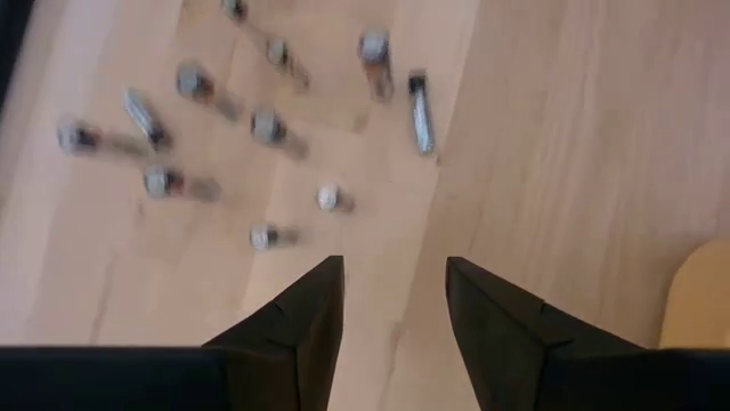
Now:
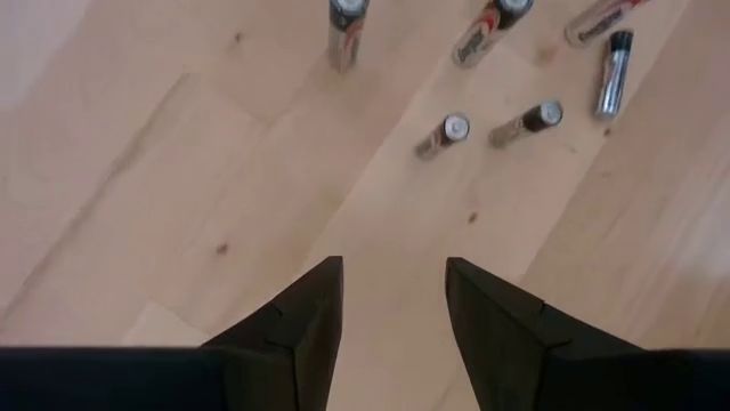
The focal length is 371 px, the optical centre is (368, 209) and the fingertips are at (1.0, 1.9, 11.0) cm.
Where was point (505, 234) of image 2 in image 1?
[380, 281]
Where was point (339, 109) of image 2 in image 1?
[219, 230]
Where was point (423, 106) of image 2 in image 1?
[281, 203]
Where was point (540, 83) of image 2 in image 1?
[366, 145]
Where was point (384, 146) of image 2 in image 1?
[260, 246]
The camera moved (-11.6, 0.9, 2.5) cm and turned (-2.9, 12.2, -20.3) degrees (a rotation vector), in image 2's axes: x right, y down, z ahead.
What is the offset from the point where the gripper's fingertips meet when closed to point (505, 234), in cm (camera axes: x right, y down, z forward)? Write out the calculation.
In image 1: (380, 281)
Lens distortion: small
Corrected for the turn = (380, 281) rotated by (2.9, -12.2, 20.3) degrees = (279, 249)
Disparity in x = 279 - 505 = -226 px
Pixels from centre = 279 - 368 = -89 px
Depth = (focal length * move right - pixels from centre * move ahead) / disparity = (371 * (-11.6) - (-89) * 2.5) / (-226) = (-4303.6 - (-222.5)) / (-226) = -4081.1 / (-226) = 18.1 cm
Right of the camera = (x - centre x) * depth / focal length = (505 - 368) * 18.1 / 371 = 6.7 cm
Down from the camera = (y - centre y) * depth / focal length = (234 - 209) * 18.1 / 371 = 1.2 cm
Offset = (right, down, depth) - fingertips = (6.7, 1.2, 18.1) - (1.0, 1.9, 11.0) = (5.7, -0.7, 7.1) cm
Between the fingers? no
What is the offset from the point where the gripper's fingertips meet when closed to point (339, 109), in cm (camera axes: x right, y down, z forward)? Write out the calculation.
In image 1: (219, 230)
Lens distortion: small
Corrected for the turn = (219, 230) rotated by (2.9, -12.2, 20.3) degrees = (124, 138)
Disparity in x = 124 - 339 = -215 px
Pixels from centre = 124 - 368 = -244 px
Depth = (focal length * move right - pixels from centre * move ahead) / disparity = (371 * (-11.6) - (-244) * 2.5) / (-215) = (-4303.6 - (-610)) / (-215) = -3693.6 / (-215) = 17.2 cm
Right of the camera = (x - centre x) * depth / focal length = (339 - 368) * 17.2 / 371 = -1.3 cm
Down from the camera = (y - centre y) * depth / focal length = (109 - 209) * 17.2 / 371 = -4.6 cm
Offset = (right, down, depth) - fingertips = (-1.3, -4.6, 17.2) - (1.0, 1.9, 11.0) = (-2.3, -6.5, 6.2) cm
Between the fingers? no
